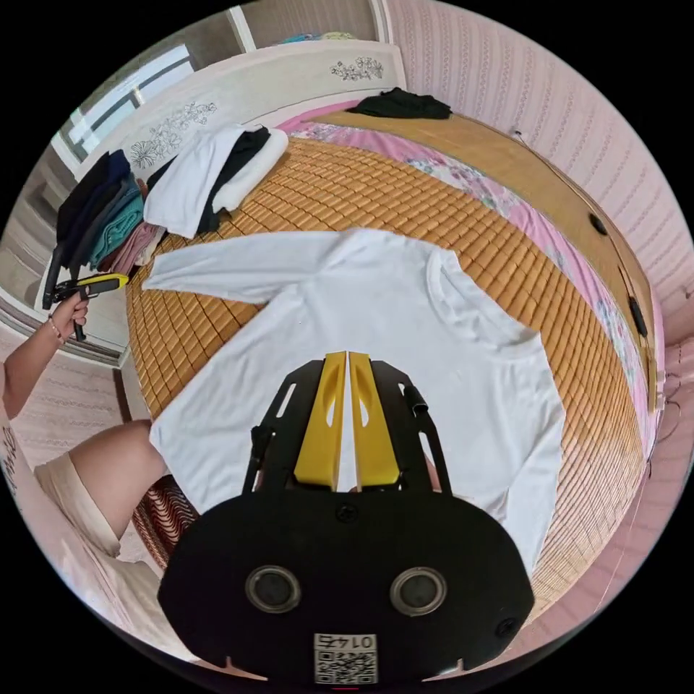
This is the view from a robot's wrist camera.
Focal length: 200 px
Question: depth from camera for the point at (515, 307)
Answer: Its depth is about 26.1 cm.

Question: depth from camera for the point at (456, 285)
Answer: Its depth is about 27.6 cm.

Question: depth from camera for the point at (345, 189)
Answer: Its depth is about 36.4 cm.

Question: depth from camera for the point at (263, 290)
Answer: Its depth is about 31.2 cm.

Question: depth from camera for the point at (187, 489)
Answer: Its depth is about 23.9 cm.

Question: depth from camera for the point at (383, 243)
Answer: Its depth is about 29.8 cm.

